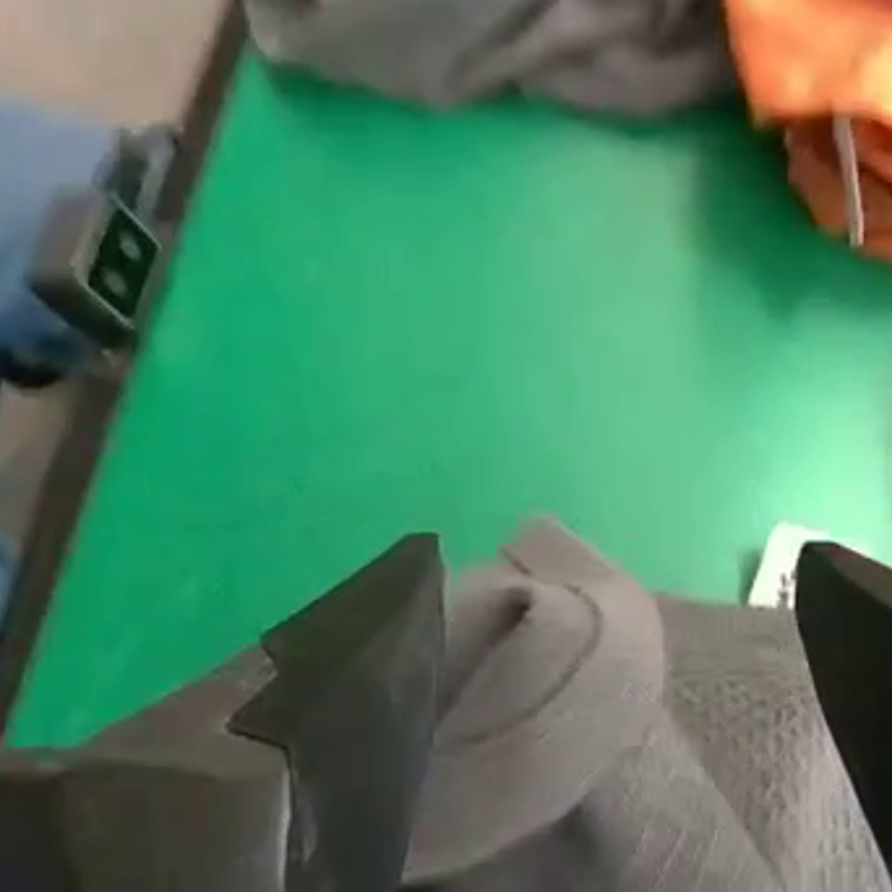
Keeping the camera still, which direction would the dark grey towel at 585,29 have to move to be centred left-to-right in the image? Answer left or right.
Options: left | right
left
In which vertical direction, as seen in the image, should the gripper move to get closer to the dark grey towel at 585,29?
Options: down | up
up
